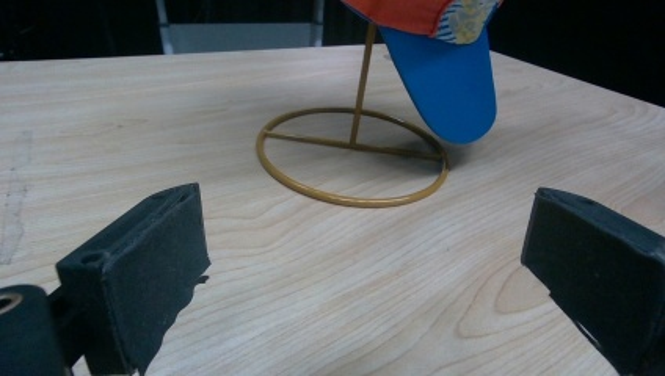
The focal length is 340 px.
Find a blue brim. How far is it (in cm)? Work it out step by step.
Position in the image: (444, 69)
Edge pixels: (434, 39), (447, 140)
Size in pixels = sqrt((447 - 434)^2 + (140 - 39)^2) = 102 px
Actual size: about 6.6 cm
Depth = focal length * actual size / size in pixels = 340 * 6.6 / 102 = 22.0 cm
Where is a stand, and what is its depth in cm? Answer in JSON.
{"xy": [436, 155], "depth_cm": 28.9}
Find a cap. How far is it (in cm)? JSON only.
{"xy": [433, 28], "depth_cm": 20.6}
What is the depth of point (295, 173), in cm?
25.1
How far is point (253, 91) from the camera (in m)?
0.378
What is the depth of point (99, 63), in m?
0.403
